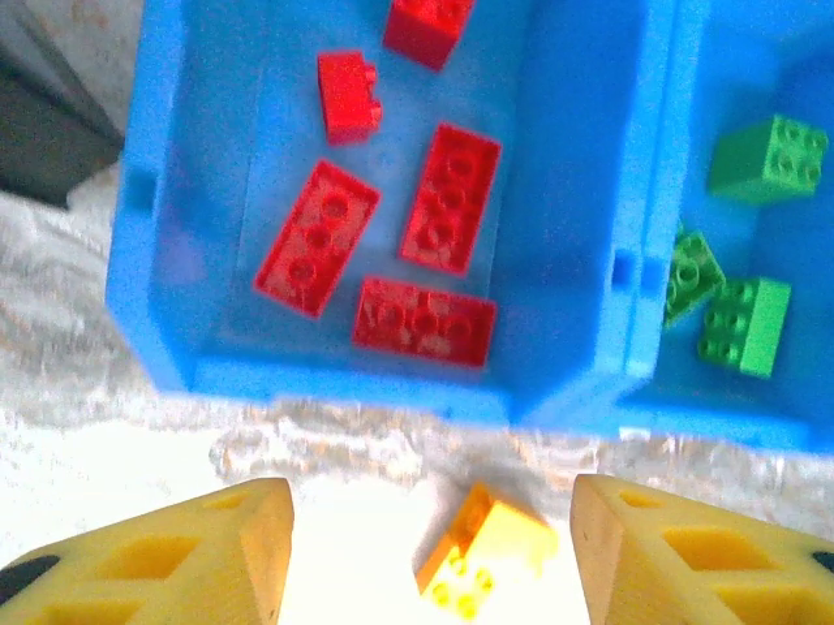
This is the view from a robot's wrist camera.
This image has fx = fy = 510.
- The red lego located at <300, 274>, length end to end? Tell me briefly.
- Around 64 mm, longest side.
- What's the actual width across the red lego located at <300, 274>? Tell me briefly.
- I'd estimate 32 mm.
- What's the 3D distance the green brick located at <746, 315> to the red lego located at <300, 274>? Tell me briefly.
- Best guess: 225 mm.
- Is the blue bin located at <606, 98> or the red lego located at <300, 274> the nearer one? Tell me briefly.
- The blue bin is closer.
